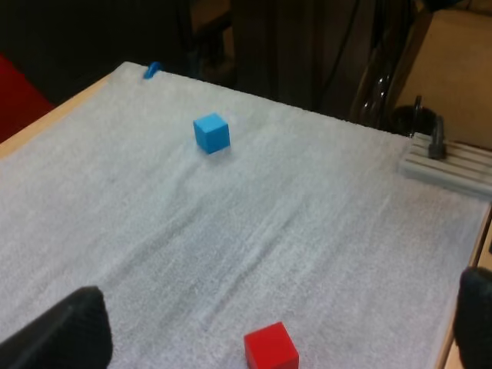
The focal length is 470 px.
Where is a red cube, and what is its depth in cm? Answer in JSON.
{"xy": [271, 347], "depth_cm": 34.4}
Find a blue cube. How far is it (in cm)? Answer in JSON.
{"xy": [211, 132], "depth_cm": 57.1}
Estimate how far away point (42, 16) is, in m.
0.885
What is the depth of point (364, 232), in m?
0.479
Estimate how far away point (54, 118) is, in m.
0.656
